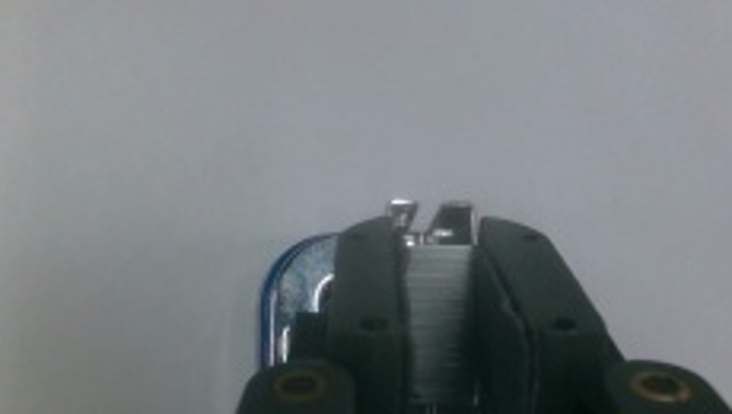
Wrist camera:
Q: Find the depth of the spot at pixel x=249, y=93.
A: around 6.5 inches
Q: Find the depth of the spot at pixel x=256, y=144.
A: around 6.3 inches
Q: Find the depth of the spot at pixel x=46, y=1.
A: around 6.8 inches
